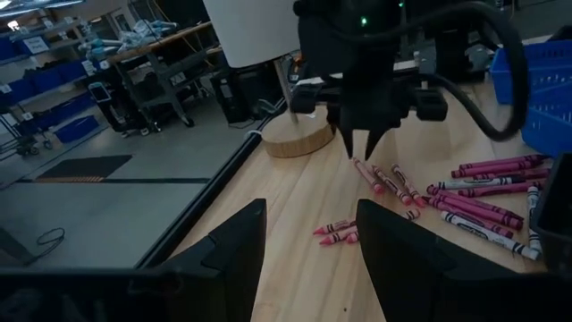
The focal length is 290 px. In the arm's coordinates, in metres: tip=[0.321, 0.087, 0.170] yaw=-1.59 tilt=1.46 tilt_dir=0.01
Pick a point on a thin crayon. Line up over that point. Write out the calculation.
Thin crayon: at (450, 217)
Spot straight below the gripper: below the picture
Error right in the picture ≈ 0.118 m
Error up in the picture ≈ 0.150 m
Picture right, in the arm's axes = (cos(yaw), sin(yaw)) = (cos(-1.59), sin(-1.59)) = (-0.019, -1.000)
Picture up, in the arm's axes = (-sin(yaw), cos(yaw)) = (1.000, -0.019)
Move = error right * picture right + error up * picture up = 0.118 * (-0.019, -1.000) + 0.150 * (1.000, -0.019) = (0.148, -0.121) m
New position = tip + move = (0.321, 0.087) + (0.148, -0.121) = (0.469, -0.034) m
Length of the move = sqrt(0.148^2 + (-0.121)^2) = 0.191 m
Lined up already (within 0.02 m)? 0.191 >= 0.02, so no
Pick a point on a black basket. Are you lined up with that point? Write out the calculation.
Black basket: at (552, 213)
Spot straight below the gripper: below the picture
Error right in the picture ≈ 0.181 m
Error up in the picture ≈ 0.105 m
Picture right, in the arm's axes = (cos(yaw), sin(yaw)) = (cos(-1.59), sin(-1.59)) = (-0.019, -1.000)
Picture up, in the arm's axes = (-sin(yaw), cos(yaw)) = (1.000, -0.019)
Move = error right * picture right + error up * picture up = 0.181 * (-0.019, -1.000) + 0.105 * (1.000, -0.019) = (0.102, -0.183) m
New position = tip + move = (0.321, 0.087) + (0.102, -0.183) = (0.423, -0.096) m
Length of the move = sqrt(0.102^2 + (-0.183)^2) = 0.210 m
Lined up (within 0.02 m)? 0.210 >= 0.02, so no
